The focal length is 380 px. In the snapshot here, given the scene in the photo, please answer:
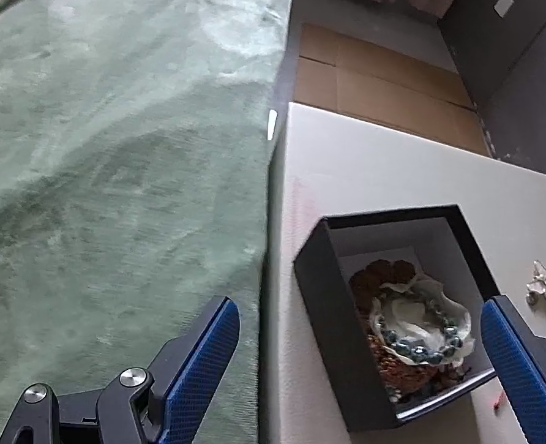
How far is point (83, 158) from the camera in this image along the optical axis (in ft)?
0.80

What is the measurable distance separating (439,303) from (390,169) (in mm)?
133

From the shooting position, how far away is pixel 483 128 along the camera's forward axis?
3.752ft

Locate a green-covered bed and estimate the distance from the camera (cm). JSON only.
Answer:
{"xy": [79, 140], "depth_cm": 24.9}

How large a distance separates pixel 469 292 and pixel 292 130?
189 mm

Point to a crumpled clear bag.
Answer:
(402, 308)

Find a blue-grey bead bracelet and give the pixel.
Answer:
[422,351]

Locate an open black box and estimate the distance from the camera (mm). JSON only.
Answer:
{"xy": [315, 262], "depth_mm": 209}

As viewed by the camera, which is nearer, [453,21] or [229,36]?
[229,36]

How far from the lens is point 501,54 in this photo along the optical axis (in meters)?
1.06

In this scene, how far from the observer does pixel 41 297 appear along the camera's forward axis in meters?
0.20

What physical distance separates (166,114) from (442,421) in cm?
29.7

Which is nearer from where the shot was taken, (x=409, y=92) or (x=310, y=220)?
(x=310, y=220)

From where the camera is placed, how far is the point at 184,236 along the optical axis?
23.8 cm

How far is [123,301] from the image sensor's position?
0.21m

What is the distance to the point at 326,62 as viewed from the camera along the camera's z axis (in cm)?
113.3

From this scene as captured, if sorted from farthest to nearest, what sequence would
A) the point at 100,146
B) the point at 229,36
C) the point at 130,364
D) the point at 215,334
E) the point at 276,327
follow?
the point at 229,36, the point at 100,146, the point at 276,327, the point at 130,364, the point at 215,334

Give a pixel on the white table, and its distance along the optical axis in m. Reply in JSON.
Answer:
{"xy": [416, 165], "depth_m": 0.322}

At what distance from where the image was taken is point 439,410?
0.678 ft

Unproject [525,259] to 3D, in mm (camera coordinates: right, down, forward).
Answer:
(232, 39, 293)

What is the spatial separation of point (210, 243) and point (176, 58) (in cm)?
19.2

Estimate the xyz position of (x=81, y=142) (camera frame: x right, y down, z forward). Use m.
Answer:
(-0.144, -0.054, 0.249)
